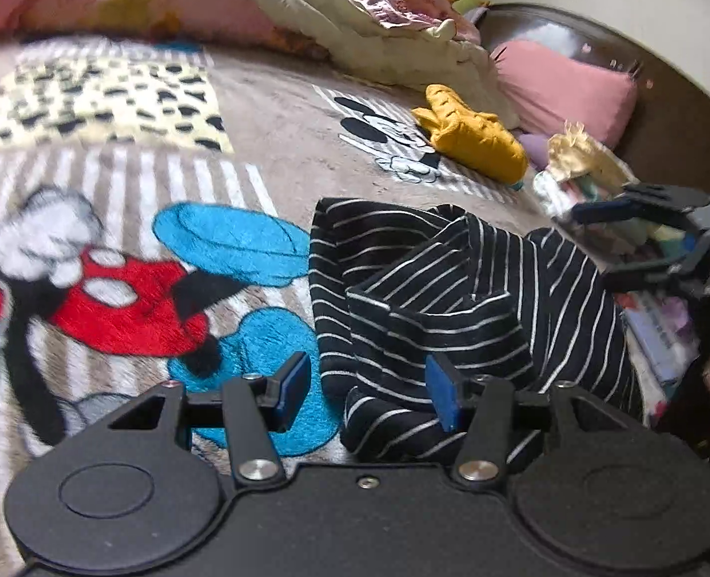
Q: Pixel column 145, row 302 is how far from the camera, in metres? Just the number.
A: 0.174
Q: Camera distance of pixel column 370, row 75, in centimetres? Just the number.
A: 68.8
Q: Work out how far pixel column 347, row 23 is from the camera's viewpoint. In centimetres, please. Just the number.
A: 60.7
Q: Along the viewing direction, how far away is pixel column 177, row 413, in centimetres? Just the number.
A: 7.8
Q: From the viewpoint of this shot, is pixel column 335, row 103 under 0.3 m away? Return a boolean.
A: false
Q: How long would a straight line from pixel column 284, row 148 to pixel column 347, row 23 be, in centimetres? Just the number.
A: 46.9
